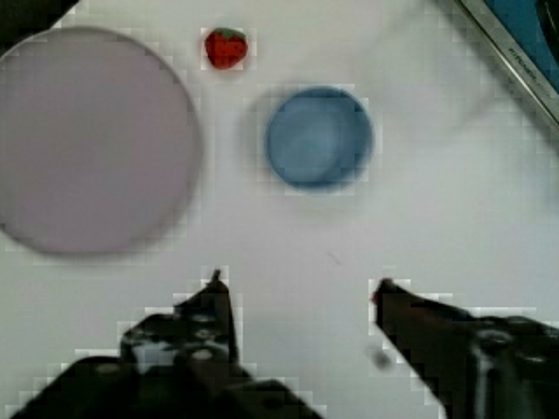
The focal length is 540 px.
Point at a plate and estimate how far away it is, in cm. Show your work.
Position in the image: (84, 138)
Opposite edges: (83, 27), (83, 255)
Span in pixels = 255 − 27 = 228 px
Actual span ≈ 24.4 cm
Distance from the camera = focal length × actual span / span in pixels = 540 × 24.4 / 228 = 57.8 cm
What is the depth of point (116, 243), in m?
0.58
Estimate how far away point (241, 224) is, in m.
0.59
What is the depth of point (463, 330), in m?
0.13
